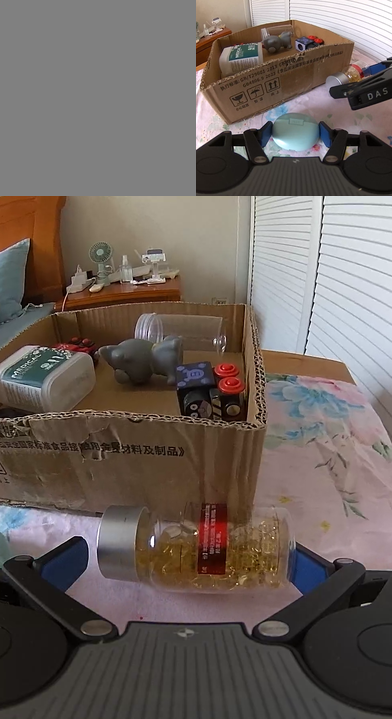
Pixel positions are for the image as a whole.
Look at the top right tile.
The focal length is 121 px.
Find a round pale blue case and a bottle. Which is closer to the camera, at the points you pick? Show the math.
Round pale blue case: at (295, 132), depth ≈ 13.0 cm
Bottle: at (347, 77), depth ≈ 17.5 cm
Depths: 13.0 < 17.5
Closer to the camera: round pale blue case
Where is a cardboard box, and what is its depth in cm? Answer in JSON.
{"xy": [297, 74], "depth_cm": 16.7}
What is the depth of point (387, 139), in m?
0.139
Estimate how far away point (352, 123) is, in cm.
16.4
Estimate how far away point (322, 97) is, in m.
0.201
